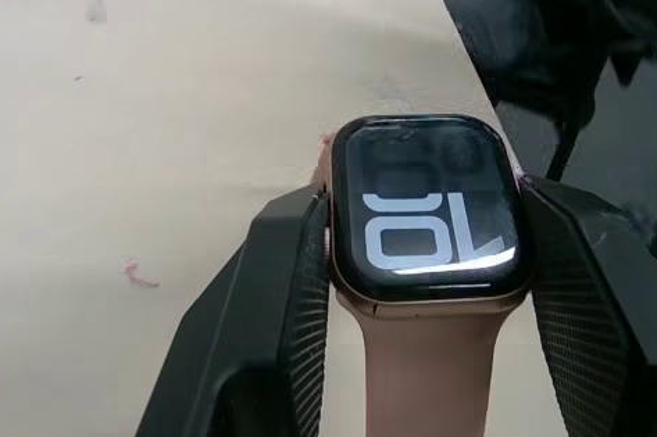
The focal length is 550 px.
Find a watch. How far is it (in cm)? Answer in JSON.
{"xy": [429, 244], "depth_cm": 8.8}
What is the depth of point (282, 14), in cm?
29.7
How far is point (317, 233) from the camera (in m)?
0.085
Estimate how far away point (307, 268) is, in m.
0.073
